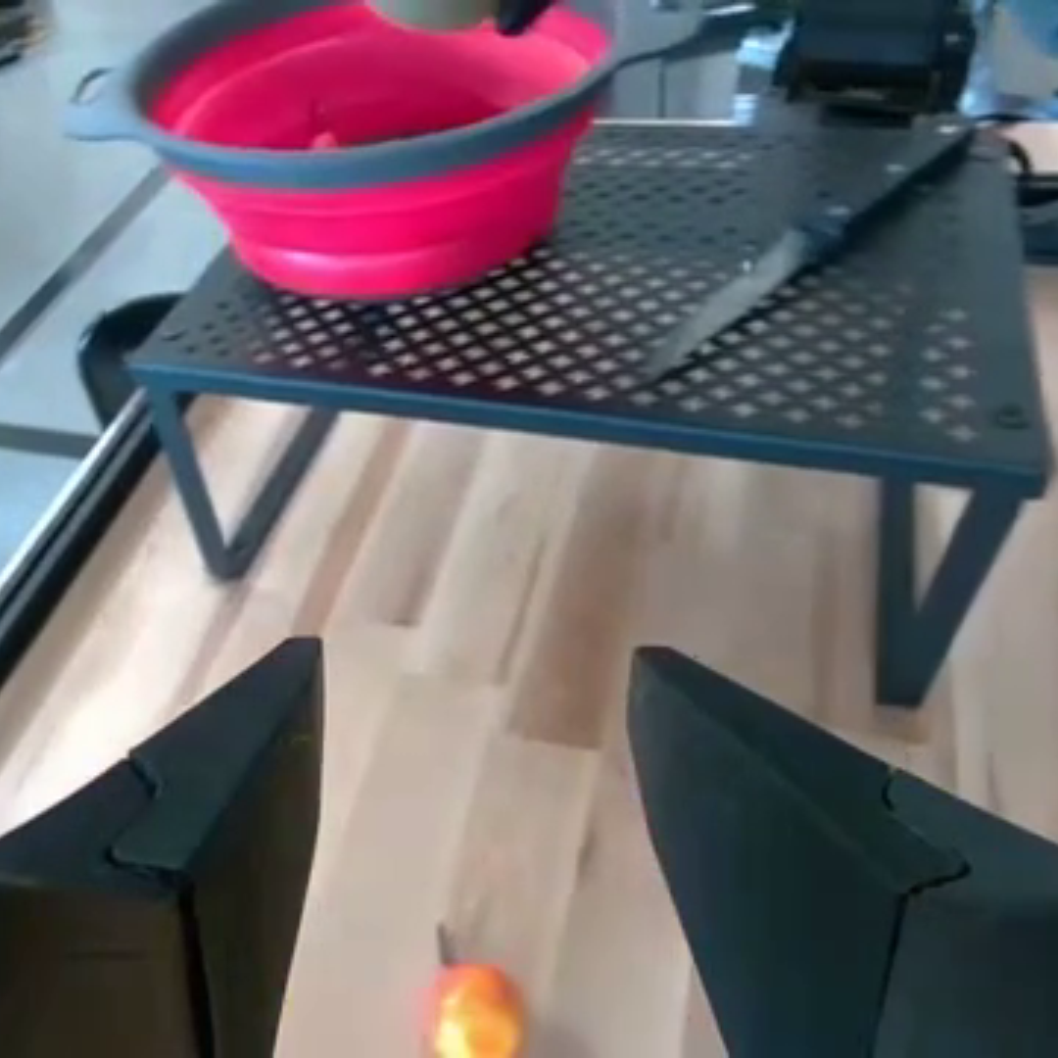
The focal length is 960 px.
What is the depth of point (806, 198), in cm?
38.3
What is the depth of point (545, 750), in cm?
38.8
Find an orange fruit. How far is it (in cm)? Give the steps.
Location: (477, 1012)
Opposite edges: (430, 1010), (524, 1010)
Size in pixels = 524 - 430 = 94 px
Real size ≈ 3.1 cm
Depth = focal length * real size / size in pixels = 960 * 3.1 / 94 = 31.7 cm
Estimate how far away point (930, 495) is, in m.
0.452
